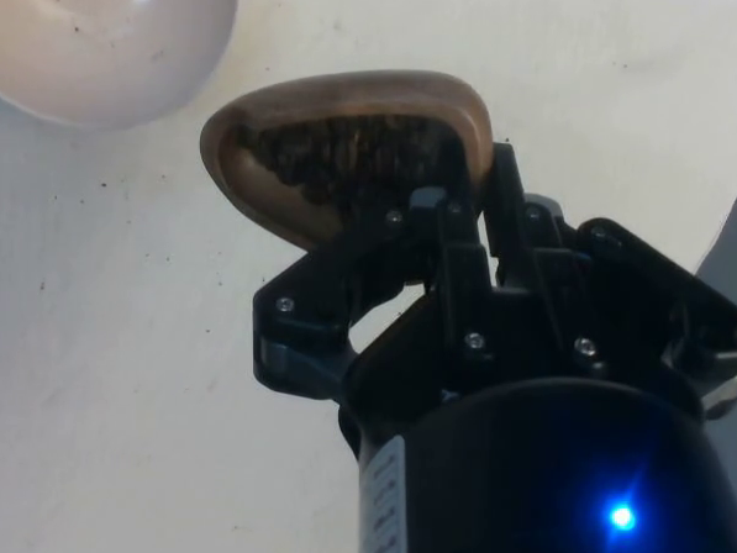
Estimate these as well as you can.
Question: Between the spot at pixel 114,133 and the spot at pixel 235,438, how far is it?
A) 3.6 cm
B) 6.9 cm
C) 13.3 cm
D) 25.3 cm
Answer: D

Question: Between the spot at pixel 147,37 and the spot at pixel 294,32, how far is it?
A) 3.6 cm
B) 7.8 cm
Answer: B

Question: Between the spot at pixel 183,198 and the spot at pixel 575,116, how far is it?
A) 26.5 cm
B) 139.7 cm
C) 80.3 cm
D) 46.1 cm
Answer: A

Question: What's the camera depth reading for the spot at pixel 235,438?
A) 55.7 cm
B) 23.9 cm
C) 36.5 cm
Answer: A

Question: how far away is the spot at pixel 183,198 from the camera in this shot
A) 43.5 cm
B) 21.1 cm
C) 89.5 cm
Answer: A

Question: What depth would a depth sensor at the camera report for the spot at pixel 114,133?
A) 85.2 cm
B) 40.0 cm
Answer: B

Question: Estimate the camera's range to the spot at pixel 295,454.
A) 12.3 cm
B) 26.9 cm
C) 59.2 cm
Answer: C

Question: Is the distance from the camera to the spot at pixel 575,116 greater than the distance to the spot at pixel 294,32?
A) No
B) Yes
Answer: B

